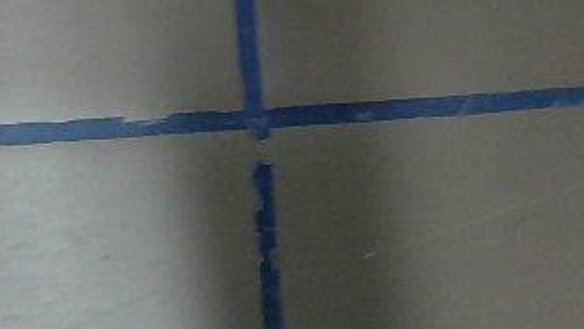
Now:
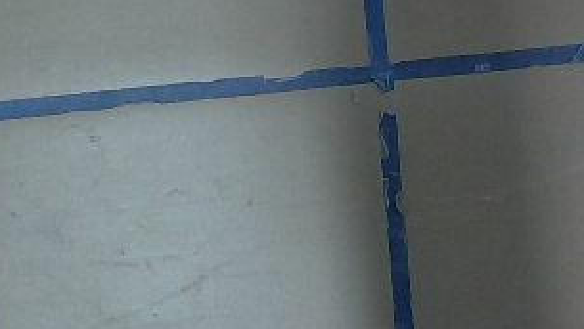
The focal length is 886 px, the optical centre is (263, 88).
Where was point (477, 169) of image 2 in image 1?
[357, 223]
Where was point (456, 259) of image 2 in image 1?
[333, 319]
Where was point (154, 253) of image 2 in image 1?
out of view
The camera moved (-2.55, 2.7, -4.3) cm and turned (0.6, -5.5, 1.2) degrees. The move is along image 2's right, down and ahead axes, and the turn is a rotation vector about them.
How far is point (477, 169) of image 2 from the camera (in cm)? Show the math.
In image 1: (357, 223)
Lens distortion: small
Corrected for the turn = (357, 223) rotated by (-0.6, 5.5, -1.2) degrees = (447, 232)
Disparity in y = 232 − 169 = 63 px
Pixels from centre = 232 − 88 = 144 px
Depth = (focal length × move down − pixels from centre × move ahead) ÷ disparity = (886 × 2.7 − 144 × (-4.3)) ÷ 63 = (2392.2 − (-619.2)) ÷ 63 = 3011.4 ÷ 63 = 47.8 cm
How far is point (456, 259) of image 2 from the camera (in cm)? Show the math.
In image 1: (333, 319)
Lens distortion: small
Corrected for the turn = (333, 319) rotated by (-0.6, 5.5, -1.2) degrees = (425, 329)
Disparity in y = 329 − 259 = 70 px
Pixels from centre = 329 − 88 = 241 px
Depth = (focal length × move down − pixels from centre × move ahead) ÷ disparity = (886 × 2.7 − 241 × (-4.3)) ÷ 70 = (2392.2 − (-1036.3)) ÷ 70 = 3428.5 ÷ 70 = 49.0 cm
